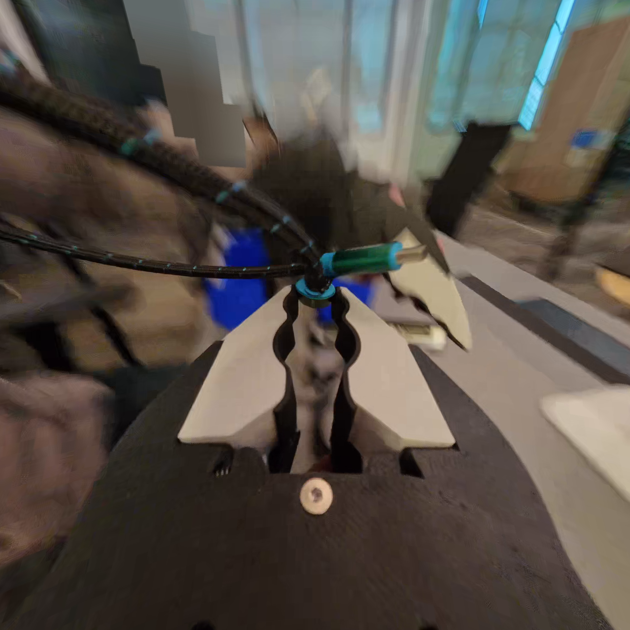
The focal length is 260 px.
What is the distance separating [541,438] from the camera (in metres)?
0.31

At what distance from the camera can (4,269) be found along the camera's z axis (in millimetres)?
2161

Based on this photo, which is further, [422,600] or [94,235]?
[94,235]

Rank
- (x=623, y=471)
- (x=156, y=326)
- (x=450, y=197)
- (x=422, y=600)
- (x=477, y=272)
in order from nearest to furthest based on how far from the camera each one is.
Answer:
(x=422, y=600)
(x=623, y=471)
(x=477, y=272)
(x=450, y=197)
(x=156, y=326)

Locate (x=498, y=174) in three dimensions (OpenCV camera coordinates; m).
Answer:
(2.506, -1.916, 3.602)

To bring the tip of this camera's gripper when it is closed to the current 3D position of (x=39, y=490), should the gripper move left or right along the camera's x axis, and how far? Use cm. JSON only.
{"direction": "left", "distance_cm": 24.0}

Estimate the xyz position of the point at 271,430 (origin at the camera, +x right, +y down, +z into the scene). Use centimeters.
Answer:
(-1.1, 3.1, 7.0)

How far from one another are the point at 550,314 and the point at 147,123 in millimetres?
721

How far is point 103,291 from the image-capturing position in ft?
1.47

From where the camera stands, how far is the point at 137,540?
0.04 metres

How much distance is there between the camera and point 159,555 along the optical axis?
4.2cm

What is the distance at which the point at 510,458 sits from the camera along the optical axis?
60 millimetres

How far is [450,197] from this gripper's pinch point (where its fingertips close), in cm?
128.2

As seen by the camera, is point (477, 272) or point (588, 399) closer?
point (588, 399)

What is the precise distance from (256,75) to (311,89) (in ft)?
2.92

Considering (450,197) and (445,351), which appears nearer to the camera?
(445,351)

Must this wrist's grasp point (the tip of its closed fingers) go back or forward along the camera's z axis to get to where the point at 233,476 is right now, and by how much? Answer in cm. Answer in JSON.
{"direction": "back", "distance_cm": 10.0}

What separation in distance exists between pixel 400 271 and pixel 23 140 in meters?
0.34

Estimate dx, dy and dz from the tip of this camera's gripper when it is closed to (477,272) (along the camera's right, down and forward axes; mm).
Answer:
(413, -94, 520)

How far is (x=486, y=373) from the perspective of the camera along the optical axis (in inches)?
15.67

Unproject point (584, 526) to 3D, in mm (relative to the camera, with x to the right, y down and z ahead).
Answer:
(249, 195, 244)

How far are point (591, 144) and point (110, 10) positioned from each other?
436.9cm

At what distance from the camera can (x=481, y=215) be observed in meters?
3.52

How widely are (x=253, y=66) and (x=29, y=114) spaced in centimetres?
524.2

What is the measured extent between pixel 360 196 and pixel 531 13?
6630 millimetres

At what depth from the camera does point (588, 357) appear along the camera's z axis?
0.42 metres

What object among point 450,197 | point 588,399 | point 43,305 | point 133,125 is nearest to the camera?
point 133,125
